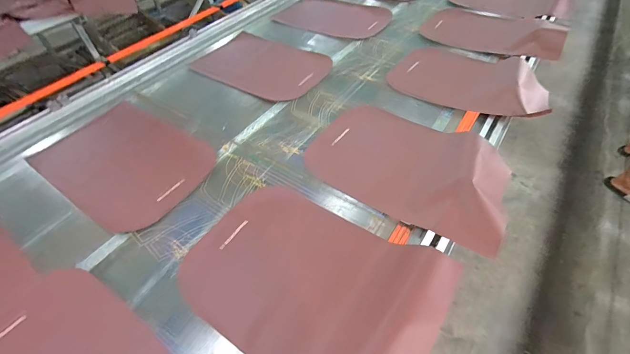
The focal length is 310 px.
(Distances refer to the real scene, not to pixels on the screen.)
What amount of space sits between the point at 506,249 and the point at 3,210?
1.86 m

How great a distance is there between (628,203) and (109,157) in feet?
7.71

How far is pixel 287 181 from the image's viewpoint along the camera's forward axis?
2.988ft

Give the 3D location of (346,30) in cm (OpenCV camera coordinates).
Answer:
(19.4, -91.4, 193.1)

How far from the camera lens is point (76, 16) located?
6.158 ft

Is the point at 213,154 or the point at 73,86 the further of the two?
the point at 73,86

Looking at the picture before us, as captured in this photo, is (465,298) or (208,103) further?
(465,298)

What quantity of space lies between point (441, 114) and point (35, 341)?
1258 mm

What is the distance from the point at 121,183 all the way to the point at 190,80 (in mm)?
589

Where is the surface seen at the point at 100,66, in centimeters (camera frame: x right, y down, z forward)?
(-143.6, -73.8, 207.7)

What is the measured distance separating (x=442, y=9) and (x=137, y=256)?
171.6cm

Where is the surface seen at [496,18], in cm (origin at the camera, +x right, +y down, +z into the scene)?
(84.9, -74.0, 145.0)

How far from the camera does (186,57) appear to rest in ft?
4.52

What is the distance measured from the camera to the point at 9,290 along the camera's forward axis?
28.50 inches

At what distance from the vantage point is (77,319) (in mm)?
700

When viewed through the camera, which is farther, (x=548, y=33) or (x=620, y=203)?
(x=620, y=203)

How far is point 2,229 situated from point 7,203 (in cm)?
8.0

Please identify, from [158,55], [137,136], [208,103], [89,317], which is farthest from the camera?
[158,55]

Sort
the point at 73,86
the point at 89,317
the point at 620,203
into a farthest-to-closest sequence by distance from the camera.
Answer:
the point at 73,86
the point at 620,203
the point at 89,317

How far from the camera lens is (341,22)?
6.318 ft

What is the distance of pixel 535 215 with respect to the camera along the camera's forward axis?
5.314ft

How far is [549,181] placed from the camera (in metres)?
1.67

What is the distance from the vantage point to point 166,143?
3.448ft
